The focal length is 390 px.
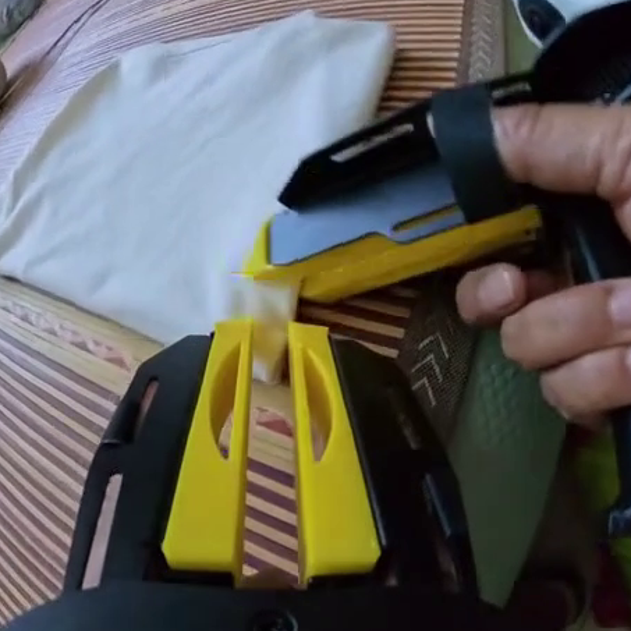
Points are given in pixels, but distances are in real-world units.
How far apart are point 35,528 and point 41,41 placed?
43.56 inches

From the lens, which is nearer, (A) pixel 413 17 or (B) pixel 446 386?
(B) pixel 446 386

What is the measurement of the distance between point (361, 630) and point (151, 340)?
8.79 inches

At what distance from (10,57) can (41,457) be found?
49.62 inches

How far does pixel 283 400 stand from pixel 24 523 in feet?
0.69

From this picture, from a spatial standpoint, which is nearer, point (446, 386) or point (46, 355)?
point (446, 386)

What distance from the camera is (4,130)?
18.98 inches

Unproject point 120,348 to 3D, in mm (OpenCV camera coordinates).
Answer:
(-130, 22, 240)

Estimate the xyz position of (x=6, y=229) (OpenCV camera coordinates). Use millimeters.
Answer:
(-283, -83, 284)

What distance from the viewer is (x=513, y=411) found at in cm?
19.0

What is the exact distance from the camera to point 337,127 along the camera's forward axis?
23.1 centimetres

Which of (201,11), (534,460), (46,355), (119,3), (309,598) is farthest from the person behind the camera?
(119,3)

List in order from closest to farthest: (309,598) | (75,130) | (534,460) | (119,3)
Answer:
(309,598)
(534,460)
(75,130)
(119,3)

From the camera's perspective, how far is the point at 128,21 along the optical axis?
47.0 centimetres

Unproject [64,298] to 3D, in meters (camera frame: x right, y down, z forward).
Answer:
(-0.191, -0.014, 0.259)

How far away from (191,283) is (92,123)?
0.24 m

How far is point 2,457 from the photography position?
0.735 feet

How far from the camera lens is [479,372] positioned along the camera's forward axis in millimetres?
196

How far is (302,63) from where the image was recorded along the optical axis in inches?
10.21

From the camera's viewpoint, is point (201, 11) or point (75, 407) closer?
point (75, 407)

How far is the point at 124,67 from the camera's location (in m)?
0.34

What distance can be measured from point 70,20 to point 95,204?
2.720 ft

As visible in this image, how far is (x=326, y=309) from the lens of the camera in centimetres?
21.7
